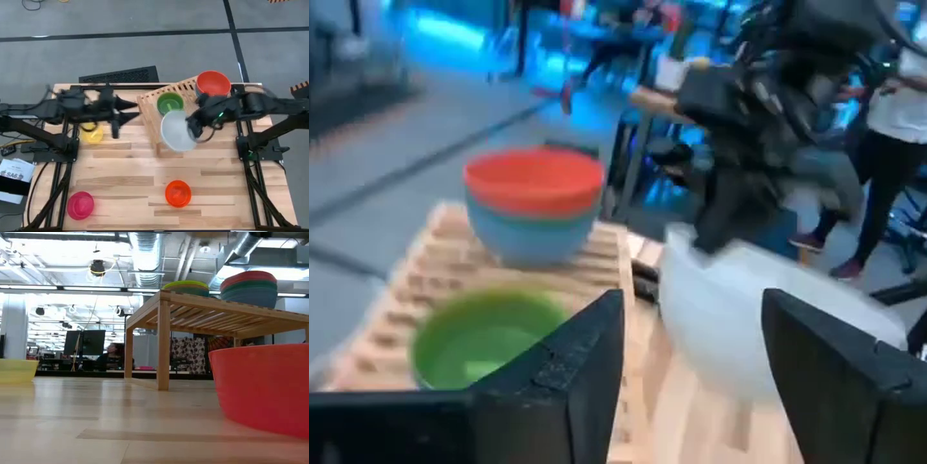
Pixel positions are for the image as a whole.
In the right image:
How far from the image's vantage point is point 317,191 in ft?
7.49

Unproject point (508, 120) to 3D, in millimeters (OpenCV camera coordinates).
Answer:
(-904, -936, 3610)

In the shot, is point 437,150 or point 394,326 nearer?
point 394,326

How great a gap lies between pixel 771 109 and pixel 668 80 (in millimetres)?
1969

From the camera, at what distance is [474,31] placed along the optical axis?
493.2 cm

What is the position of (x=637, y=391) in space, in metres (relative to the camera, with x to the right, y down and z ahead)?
(0.019, 0.146, 0.380)

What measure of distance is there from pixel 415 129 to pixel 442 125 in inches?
8.22

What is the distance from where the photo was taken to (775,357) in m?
0.09

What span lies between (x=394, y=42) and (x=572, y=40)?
1804 mm

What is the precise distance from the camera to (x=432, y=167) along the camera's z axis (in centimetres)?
271.0

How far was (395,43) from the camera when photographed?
446.9cm

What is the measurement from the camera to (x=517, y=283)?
476mm

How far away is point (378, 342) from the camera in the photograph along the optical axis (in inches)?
15.29

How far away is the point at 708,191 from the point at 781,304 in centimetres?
22.9

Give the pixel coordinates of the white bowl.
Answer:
(730,310)

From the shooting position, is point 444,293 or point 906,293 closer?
point 444,293

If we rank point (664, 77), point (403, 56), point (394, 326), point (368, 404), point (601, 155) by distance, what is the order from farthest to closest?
1. point (403, 56)
2. point (601, 155)
3. point (664, 77)
4. point (394, 326)
5. point (368, 404)

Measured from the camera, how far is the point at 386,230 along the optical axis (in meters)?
2.13
